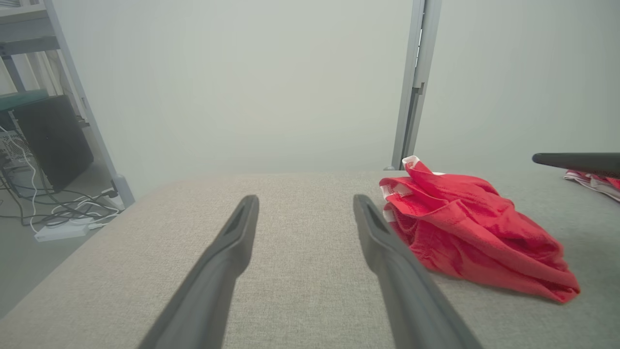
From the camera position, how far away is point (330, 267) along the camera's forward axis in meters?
0.25

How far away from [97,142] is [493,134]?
1.28 meters

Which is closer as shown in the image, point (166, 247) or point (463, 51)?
point (166, 247)

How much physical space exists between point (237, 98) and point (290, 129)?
17.8 centimetres

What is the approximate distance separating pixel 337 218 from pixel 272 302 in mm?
143

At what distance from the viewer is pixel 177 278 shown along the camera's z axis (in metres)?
0.25

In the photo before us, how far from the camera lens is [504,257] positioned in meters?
0.20

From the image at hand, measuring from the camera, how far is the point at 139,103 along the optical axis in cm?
68.1

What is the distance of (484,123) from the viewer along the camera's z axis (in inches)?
29.12

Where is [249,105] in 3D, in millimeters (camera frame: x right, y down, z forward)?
(-180, -236, 697)

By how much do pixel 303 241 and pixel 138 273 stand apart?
0.19m

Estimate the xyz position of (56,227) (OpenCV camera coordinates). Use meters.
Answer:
(-1.100, 0.179, 0.966)

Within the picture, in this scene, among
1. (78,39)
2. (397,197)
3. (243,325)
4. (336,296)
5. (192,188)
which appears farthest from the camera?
(78,39)

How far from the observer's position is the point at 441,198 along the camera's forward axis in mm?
252

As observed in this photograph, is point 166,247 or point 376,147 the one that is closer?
point 166,247

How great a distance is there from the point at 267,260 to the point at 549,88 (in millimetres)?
979

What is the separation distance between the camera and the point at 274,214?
343 millimetres

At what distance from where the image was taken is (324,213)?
339 mm

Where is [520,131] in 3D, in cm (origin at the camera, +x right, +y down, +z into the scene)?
(69.2, -18.0, 75.1)

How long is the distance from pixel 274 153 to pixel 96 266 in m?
0.55

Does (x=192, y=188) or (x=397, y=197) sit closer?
(x=397, y=197)

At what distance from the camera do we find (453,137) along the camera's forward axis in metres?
0.76

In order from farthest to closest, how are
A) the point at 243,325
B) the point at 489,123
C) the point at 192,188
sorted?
the point at 489,123, the point at 192,188, the point at 243,325
